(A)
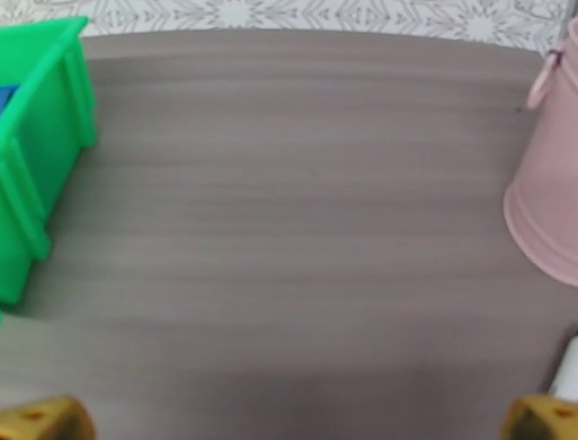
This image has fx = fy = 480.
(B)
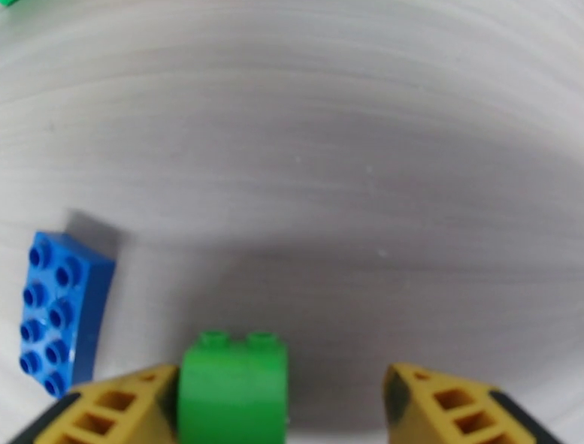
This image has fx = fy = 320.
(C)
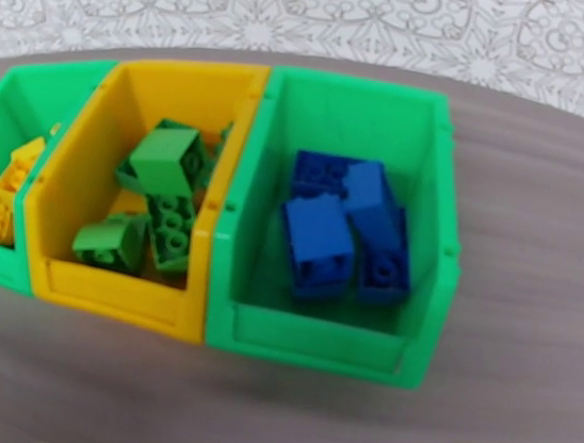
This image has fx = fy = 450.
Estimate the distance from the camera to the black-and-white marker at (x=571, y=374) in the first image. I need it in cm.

Estimated at 17.0 cm.

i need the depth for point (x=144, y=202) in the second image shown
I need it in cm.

It's 10.5 cm away.

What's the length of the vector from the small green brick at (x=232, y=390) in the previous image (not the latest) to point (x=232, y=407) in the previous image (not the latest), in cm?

Approximately 0.5 cm.

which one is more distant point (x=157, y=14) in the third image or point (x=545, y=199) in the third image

That would be point (x=157, y=14) in the third image.

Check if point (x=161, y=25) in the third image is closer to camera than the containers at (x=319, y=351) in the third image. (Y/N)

N

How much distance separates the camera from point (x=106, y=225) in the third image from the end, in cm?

Roughly 24.4 cm from the viewpoint.

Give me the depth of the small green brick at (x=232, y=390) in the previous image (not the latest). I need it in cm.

Roughly 7.1 cm from the viewpoint.

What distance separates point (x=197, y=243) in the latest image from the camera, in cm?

21.9 cm, roughly.

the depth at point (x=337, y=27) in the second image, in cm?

Point (x=337, y=27) in the second image sits about 11.1 cm away.

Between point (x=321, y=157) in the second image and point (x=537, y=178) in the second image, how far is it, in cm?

About 10.4 cm, straight-line.

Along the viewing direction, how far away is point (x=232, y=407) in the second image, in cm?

It's about 6.9 cm away.

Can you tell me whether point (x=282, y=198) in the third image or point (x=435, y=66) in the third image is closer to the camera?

Pretty sure it's point (x=282, y=198) in the third image.

